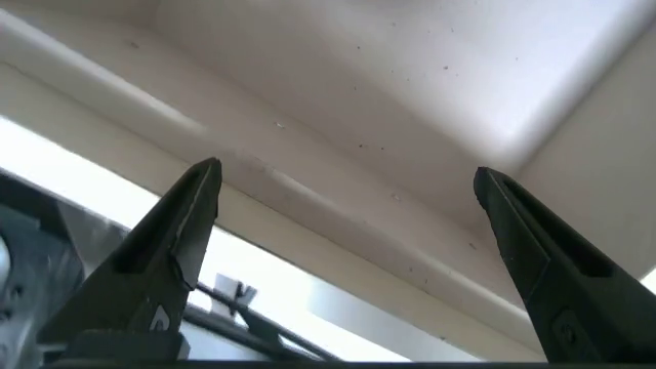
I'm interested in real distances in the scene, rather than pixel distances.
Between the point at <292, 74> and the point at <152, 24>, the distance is 0.106 m.
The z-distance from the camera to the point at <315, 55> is 0.263 m.
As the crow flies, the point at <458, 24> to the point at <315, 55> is 0.116 m.
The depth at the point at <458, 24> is 0.262 m.
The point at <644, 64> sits 0.256 m from the camera.
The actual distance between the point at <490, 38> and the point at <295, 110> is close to 0.168 m.
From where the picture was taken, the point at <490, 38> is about 0.269 m away.
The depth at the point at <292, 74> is 0.266 m.
